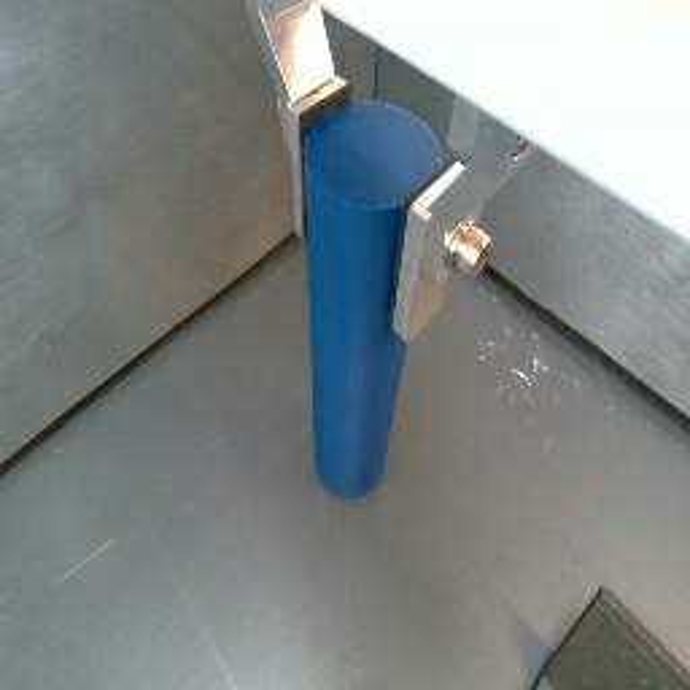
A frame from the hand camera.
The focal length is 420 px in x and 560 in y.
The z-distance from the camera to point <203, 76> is 11 inches.
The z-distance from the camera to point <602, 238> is 10 inches.
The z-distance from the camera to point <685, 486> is 9 inches.
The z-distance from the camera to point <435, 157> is 5 inches.
